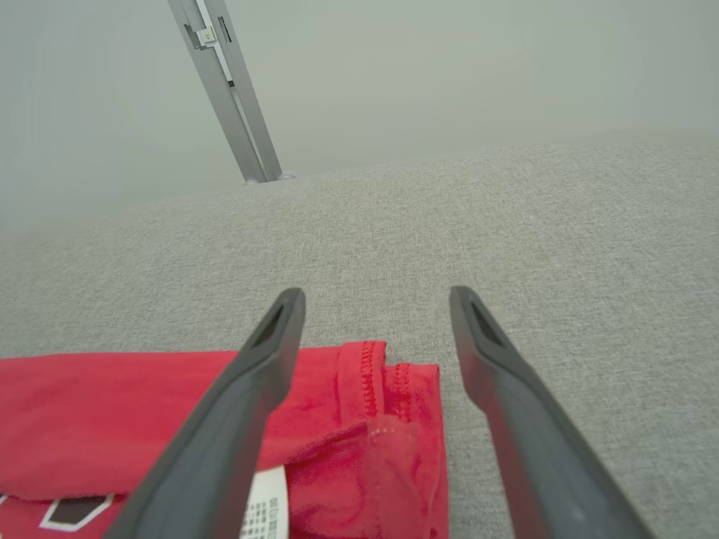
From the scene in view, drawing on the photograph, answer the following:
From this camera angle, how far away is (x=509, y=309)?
193 millimetres

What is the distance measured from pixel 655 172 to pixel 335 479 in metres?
0.311

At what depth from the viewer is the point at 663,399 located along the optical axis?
147 millimetres

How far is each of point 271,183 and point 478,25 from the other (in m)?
0.422

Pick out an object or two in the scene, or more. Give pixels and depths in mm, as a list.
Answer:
- metal post (228,82): 617 mm
- red hem (383,388): 150 mm

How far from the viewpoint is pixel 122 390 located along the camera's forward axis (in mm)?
183

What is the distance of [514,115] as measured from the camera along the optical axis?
0.633 metres

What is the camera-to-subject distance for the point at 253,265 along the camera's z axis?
0.260m

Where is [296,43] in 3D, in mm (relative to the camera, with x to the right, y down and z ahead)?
(-97, -353, 572)

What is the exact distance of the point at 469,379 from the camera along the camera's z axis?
0.284 feet

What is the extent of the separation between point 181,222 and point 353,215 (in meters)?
0.164

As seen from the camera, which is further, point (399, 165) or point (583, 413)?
point (399, 165)

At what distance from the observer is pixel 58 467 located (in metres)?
0.155

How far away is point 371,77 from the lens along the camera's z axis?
60.0 centimetres

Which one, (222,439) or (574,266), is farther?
(574,266)

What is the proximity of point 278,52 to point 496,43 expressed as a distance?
34.0 cm

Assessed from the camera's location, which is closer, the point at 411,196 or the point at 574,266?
the point at 574,266

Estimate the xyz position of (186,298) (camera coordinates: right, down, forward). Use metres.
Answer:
(-0.114, 0.019, 0.245)
